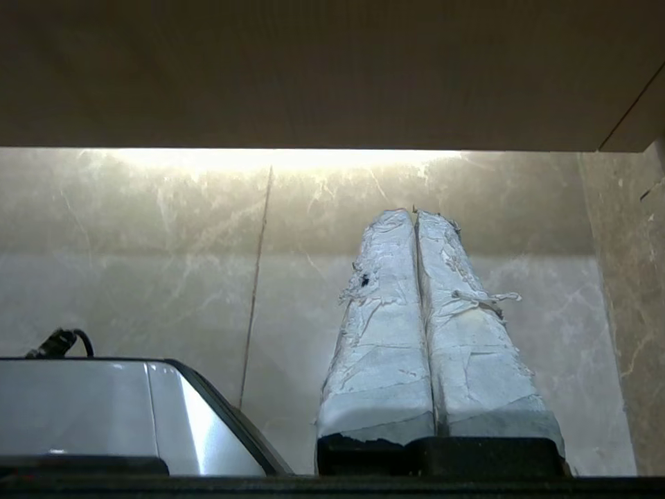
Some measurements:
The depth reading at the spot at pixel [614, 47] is 407 millimeters.
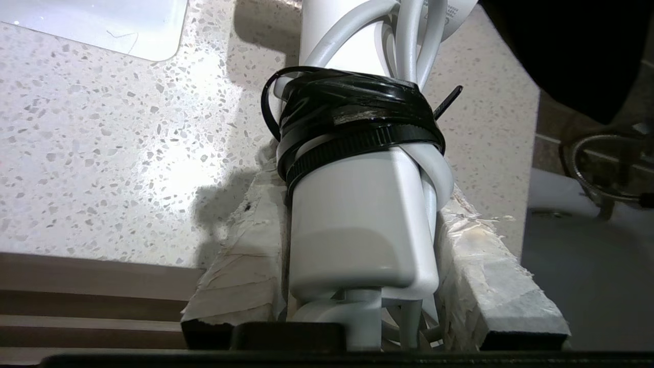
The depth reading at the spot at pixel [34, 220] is 187 millimeters.
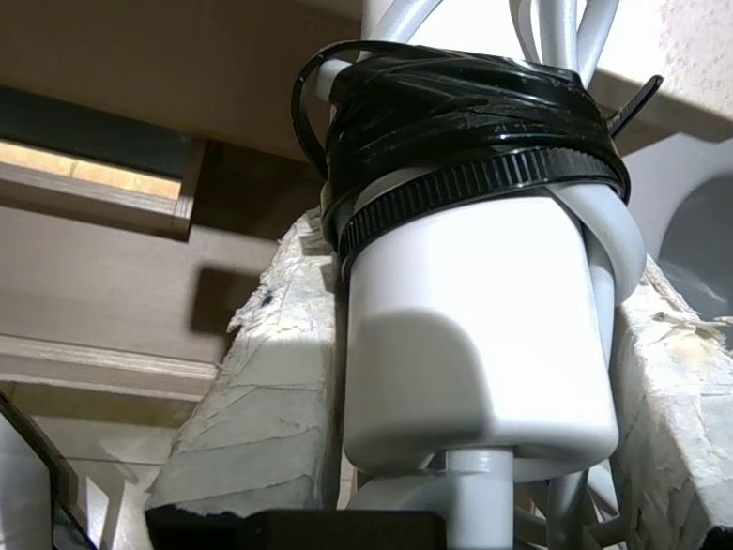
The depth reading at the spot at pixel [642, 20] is 445 millimeters.
